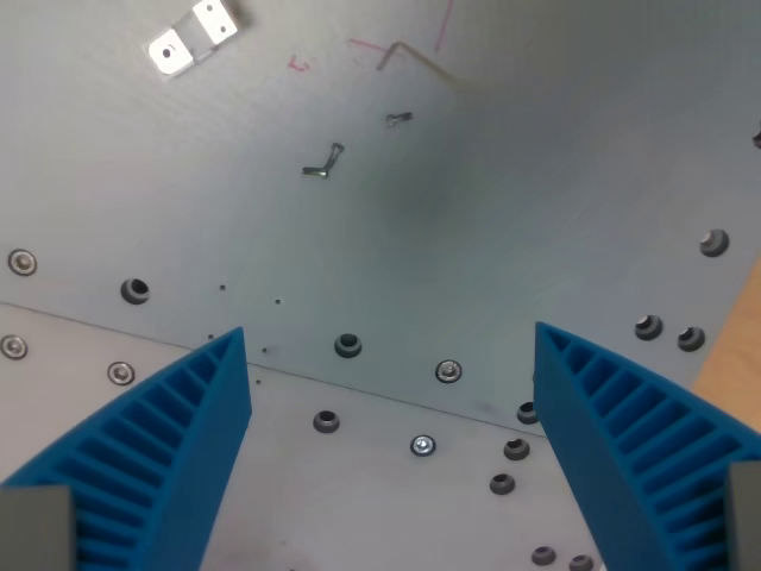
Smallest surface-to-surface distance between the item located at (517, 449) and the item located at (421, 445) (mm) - 48mm
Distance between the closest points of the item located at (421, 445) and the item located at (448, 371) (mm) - 44mm
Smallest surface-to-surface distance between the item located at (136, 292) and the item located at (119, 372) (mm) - 43mm
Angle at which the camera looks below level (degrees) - 69 deg
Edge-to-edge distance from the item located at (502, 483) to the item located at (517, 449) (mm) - 13mm
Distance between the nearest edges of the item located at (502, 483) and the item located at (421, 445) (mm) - 49mm
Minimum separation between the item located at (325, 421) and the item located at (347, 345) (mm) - 41mm
